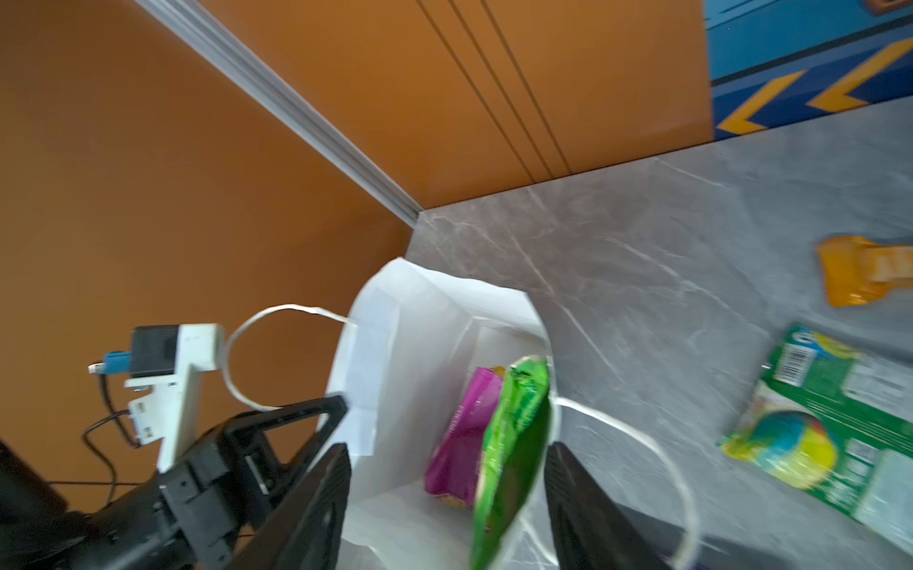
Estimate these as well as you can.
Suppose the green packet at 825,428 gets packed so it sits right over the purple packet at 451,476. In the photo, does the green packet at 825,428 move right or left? left
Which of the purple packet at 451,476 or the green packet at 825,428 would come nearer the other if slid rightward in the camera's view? the purple packet
